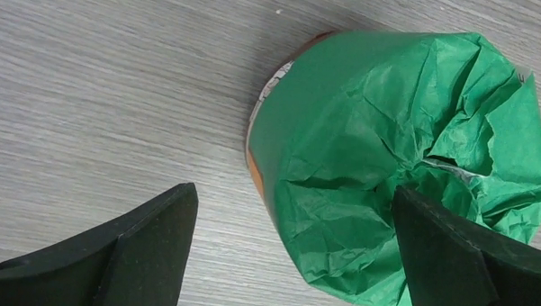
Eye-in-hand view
Tell me if pixel (x=116, y=65) is beyond 20 in from the camera.
[a] Yes [b] No
[b] No
Tell me if pixel (x=94, y=62) is beyond 10 in from the camera.
[a] No [b] Yes
[a] No
Tell me if pixel (x=312, y=78) is beyond 10 in from the camera.
[a] Yes [b] No
[b] No
Tell me if pixel (x=344, y=91) is beyond 3 in from the camera.
[a] No [b] Yes
[b] Yes
Tell me if pixel (x=116, y=10) is beyond 15 in from the camera.
[a] No [b] Yes
[a] No
Tell me if pixel (x=280, y=259) is beyond 5.8 in from the camera.
[a] No [b] Yes
[b] Yes
What's the range from the camera to pixel (x=496, y=103)?
[a] 3.8 in [b] 7.7 in [c] 5.4 in [d] 10.9 in
[c] 5.4 in
